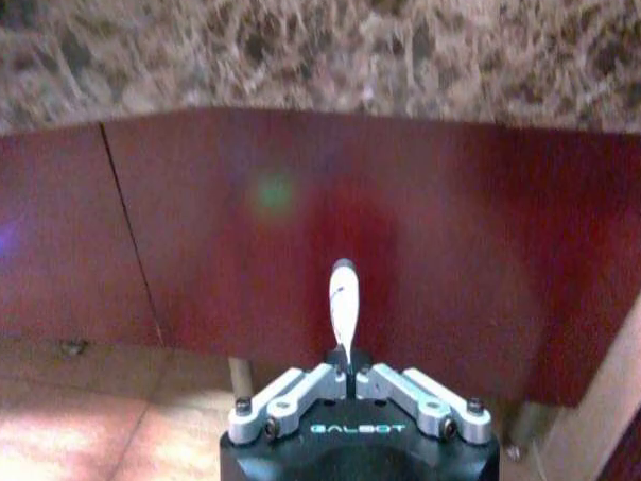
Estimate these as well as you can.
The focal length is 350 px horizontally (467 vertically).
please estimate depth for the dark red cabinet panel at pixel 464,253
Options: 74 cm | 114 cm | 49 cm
49 cm
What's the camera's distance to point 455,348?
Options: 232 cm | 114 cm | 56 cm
56 cm
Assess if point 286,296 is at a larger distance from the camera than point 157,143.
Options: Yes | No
Yes
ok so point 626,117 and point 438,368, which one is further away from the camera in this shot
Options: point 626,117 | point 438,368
point 438,368
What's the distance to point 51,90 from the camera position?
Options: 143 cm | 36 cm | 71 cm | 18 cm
36 cm
